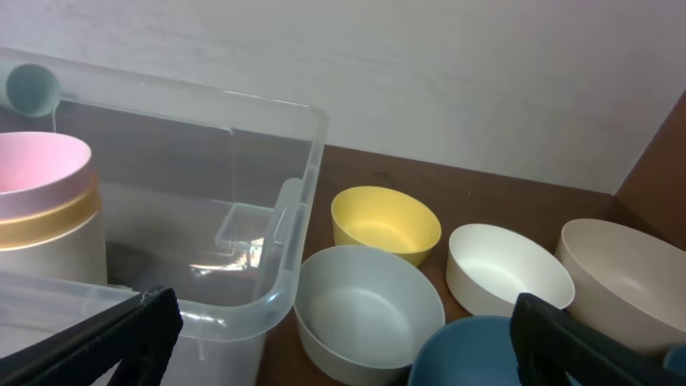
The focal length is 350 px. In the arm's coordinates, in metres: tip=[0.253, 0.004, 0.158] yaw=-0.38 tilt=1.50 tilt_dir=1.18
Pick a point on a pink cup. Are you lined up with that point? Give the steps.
Pink cup: pixel (46, 164)
Where the gripper would land, going straight down: below the picture
Error right in the picture ≈ -0.183 m
Error up in the picture ≈ 0.132 m
Picture right, in the arm's axes = (cos(yaw), sin(yaw)) = (cos(-0.38), sin(-0.38)) = (0.929, -0.371)
Picture up, in the arm's axes = (-sin(yaw), cos(yaw)) = (0.371, 0.929)
Move = error right × picture right + error up × picture up = -0.183 × (0.929, -0.371) + 0.132 × (0.371, 0.929) = (-0.121, 0.191) m
New position = tip + move = (0.253, 0.004) + (-0.121, 0.191) = (0.132, 0.195) m
Distance to move = √((-0.121)² + 0.191²) = 0.226 m
Lined up (within 0.02 m)? 0.226 ≥ 0.02, so no
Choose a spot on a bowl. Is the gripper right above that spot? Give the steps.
Bowl: pixel (370, 315)
Where the gripper would land, going straight down: below the picture
Error right in the picture ≈ 0.047 m
Error up in the picture ≈ 0.147 m
Picture right, in the arm's axes = (cos(yaw), sin(yaw)) = (cos(-0.38), sin(-0.38)) = (0.929, -0.371)
Picture up, in the arm's axes = (-sin(yaw), cos(yaw)) = (0.371, 0.929)
Move = error right × picture right + error up × picture up = 0.047 × (0.929, -0.371) + 0.147 × (0.371, 0.929) = (0.098, 0.119) m
New position = tip + move = (0.253, 0.004) + (0.098, 0.119) = (0.351, 0.123) m
Distance to move = √(0.098² + 0.119²) = 0.154 m
Lined up (within 0.02 m)? 0.154 ≥ 0.02, so no
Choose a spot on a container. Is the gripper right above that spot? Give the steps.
Container: pixel (501, 266)
Where the gripper would land, going straight down: below the picture
Error right in the picture ≈ 0.200 m
Error up in the picture ≈ 0.231 m
Picture right, in the arm's axes = (cos(yaw), sin(yaw)) = (cos(-0.38), sin(-0.38)) = (0.929, -0.371)
Picture up, in the arm's axes = (-sin(yaw), cos(yaw)) = (0.371, 0.929)
Move = error right × picture right + error up × picture up = 0.200 × (0.929, -0.371) + 0.231 × (0.371, 0.929) = (0.272, 0.140) m
New position = tip + move = (0.253, 0.004) + (0.272, 0.140) = (0.525, 0.144) m
Distance to move = √(0.272² + 0.140²) = 0.306 m
Lined up (within 0.02 m)? 0.306 ≥ 0.02, so no
